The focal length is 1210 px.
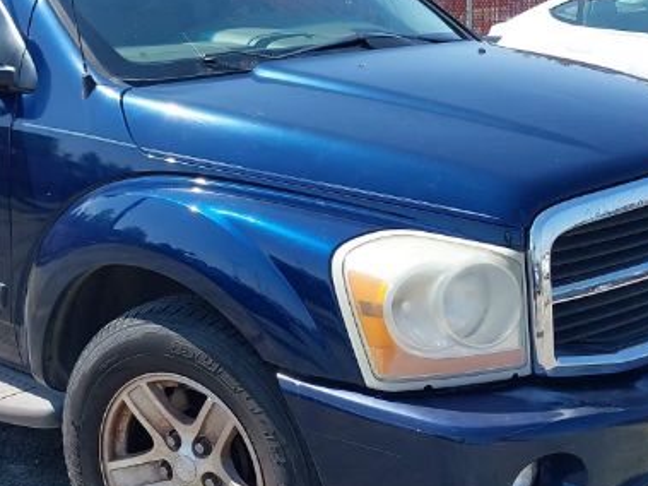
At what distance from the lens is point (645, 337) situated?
293cm

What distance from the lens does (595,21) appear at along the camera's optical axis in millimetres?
8963

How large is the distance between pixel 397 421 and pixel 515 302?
37 cm

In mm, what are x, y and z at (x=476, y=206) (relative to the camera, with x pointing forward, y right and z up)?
(2666, 330, 80)

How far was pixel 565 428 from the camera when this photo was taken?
2604mm

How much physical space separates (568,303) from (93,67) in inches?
55.5

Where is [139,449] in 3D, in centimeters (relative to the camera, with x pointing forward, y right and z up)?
(327, -50, -56)

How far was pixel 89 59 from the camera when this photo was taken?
3.27m

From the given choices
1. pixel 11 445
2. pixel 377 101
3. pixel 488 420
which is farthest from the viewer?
pixel 11 445

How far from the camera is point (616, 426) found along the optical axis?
266 cm

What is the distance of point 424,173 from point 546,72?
1011 millimetres

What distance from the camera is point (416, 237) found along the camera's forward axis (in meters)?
2.65

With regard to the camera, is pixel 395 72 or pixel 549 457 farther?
pixel 395 72

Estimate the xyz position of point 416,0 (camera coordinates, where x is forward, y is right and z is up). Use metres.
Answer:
(4.45, 0.34, 0.88)

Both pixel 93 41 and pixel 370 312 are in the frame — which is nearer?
pixel 370 312

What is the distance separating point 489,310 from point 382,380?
0.28m

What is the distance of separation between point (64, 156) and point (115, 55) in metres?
0.33

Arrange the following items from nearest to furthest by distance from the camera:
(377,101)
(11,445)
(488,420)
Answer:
(488,420) → (377,101) → (11,445)

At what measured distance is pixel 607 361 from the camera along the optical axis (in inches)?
110

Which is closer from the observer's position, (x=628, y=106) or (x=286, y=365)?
(x=286, y=365)

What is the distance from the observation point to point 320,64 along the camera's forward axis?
3420mm

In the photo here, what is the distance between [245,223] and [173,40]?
93 cm

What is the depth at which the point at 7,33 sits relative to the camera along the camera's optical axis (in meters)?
3.40
